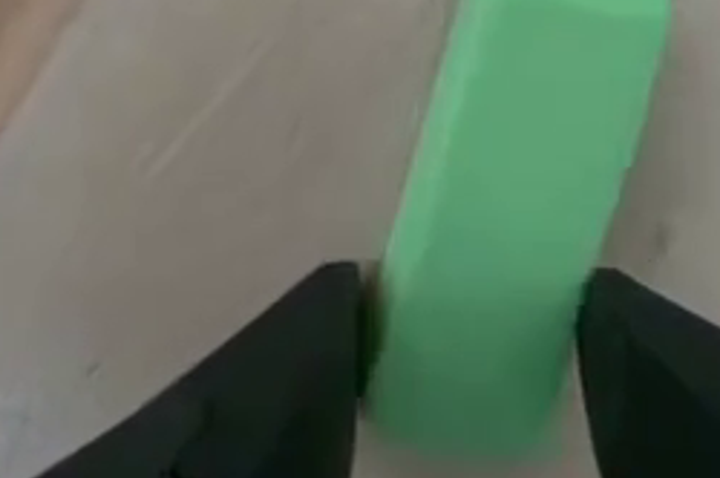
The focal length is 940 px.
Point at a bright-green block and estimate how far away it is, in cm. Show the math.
Position in the image: (534, 119)
Edges: (412, 162), (608, 220)
Span in pixels = √((608 − 412)² + (220 − 162)²) = 204 px
Real span ≈ 2.1 cm
Distance = focal length × real span / span in pixels = 940 × 2.1 / 204 = 9.7 cm
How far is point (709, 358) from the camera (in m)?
0.080
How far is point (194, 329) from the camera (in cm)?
10.8
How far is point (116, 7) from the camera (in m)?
0.099
